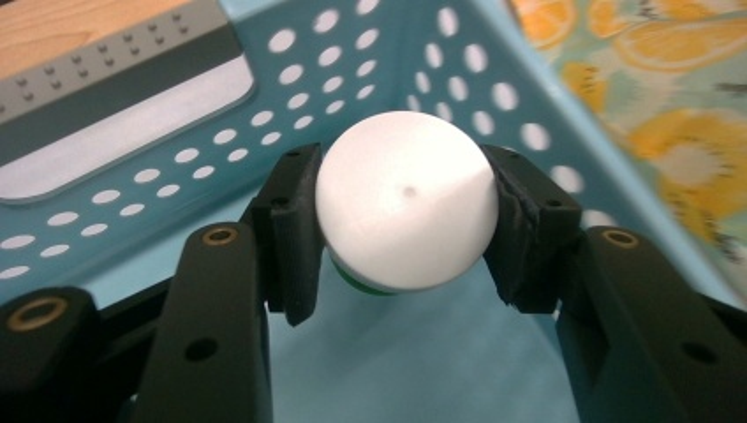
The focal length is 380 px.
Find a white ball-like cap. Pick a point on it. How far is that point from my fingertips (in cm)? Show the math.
Where the fingertips would meet: at (390, 195), depth ~ 10.8 cm
White ball-like cap: at (407, 196), depth ~ 7.4 cm
Ahead = object depth - fingertip depth = 7.4 - 10.8 = -3.4 cm
Right of the fingertips ~ 0.2 cm
Down from the fingertips ~ 0.2 cm
Straight-line distance = sqrt(ahead**2 + right**2 + down**2) = sqrt((-3.4)**2 + 0.2**2 + 0.2**2) = 3.4 cm
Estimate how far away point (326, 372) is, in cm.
15.4
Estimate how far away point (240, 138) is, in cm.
14.5
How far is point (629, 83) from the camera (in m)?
0.161
